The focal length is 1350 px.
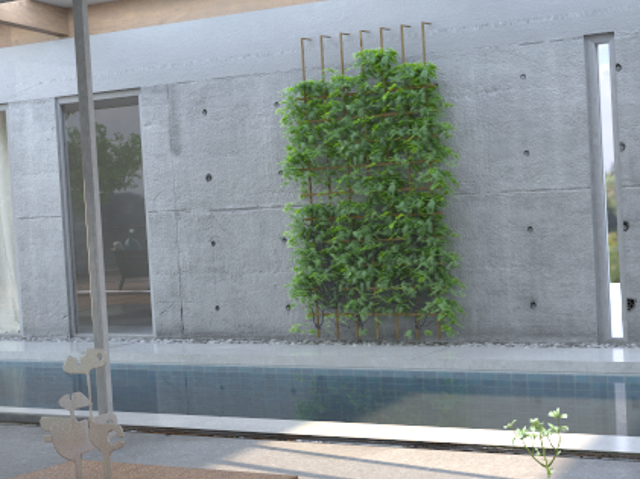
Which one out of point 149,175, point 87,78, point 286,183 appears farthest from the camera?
point 149,175

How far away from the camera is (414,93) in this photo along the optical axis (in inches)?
446

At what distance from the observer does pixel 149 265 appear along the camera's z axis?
43.6ft

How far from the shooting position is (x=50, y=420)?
15.5 ft

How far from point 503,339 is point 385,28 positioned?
9.36 feet

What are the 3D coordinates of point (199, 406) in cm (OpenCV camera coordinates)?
(-83, 115, 927)

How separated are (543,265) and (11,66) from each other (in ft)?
15.7

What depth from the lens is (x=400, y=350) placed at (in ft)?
36.8

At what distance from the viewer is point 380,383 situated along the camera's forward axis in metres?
9.89

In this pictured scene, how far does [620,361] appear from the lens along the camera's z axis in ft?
32.3

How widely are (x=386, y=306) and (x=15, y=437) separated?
14.4ft

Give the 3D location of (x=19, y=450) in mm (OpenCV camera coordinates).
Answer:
(-1706, 1198, 7598)

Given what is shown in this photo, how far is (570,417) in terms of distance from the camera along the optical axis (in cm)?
806

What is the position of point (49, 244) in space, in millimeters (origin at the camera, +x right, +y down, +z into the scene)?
(-1695, 29, 8409)

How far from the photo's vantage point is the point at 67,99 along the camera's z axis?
826 cm

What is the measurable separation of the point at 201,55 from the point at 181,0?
0.63 meters

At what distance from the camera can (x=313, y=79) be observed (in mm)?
11940

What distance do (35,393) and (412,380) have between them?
2.86 metres

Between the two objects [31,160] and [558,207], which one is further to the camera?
[558,207]

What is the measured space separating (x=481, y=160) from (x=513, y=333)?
1.48 metres

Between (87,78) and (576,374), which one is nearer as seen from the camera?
(87,78)

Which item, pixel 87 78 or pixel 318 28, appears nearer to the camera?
pixel 87 78

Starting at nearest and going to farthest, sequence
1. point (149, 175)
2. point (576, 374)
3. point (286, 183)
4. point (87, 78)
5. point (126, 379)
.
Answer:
point (87, 78) < point (576, 374) < point (126, 379) < point (286, 183) < point (149, 175)
